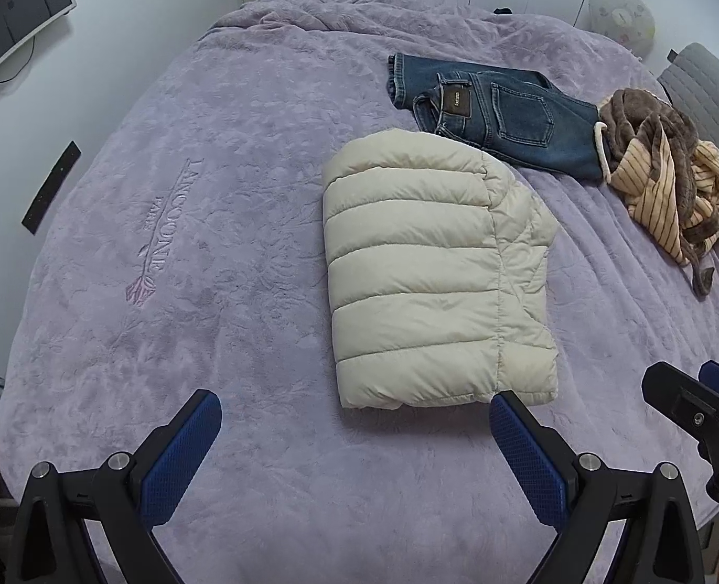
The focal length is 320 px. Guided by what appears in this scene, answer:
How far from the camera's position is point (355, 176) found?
0.35 m

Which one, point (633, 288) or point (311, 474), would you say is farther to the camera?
point (633, 288)

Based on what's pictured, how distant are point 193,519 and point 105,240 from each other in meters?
0.41

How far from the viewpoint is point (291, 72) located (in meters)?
0.59

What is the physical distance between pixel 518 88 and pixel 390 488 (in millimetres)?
681

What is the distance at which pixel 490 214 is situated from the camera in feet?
1.05

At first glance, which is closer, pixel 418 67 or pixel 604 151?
pixel 604 151

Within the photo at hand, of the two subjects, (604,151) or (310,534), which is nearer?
(310,534)

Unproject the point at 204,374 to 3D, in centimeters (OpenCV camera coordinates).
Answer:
(-16.9, 8.9, 32.0)

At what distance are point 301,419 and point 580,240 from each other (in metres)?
0.46

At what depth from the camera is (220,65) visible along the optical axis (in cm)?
61.0

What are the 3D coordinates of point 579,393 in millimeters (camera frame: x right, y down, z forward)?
(253, 115, 297)

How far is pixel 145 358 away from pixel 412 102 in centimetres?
59.0

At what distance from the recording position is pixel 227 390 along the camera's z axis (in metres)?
0.32

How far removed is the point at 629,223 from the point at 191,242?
754mm

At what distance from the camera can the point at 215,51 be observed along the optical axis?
2.128 ft

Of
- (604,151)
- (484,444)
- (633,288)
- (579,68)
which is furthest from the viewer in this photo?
(579,68)

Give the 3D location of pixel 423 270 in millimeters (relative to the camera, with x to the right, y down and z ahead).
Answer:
(60, -20, 299)

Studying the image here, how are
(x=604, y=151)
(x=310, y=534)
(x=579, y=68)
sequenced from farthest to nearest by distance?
(x=579, y=68), (x=604, y=151), (x=310, y=534)

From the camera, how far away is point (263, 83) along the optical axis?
56.3 centimetres

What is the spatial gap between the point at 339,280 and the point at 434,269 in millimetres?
94

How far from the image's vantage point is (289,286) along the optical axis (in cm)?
36.6

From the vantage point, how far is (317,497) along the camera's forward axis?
27.2cm
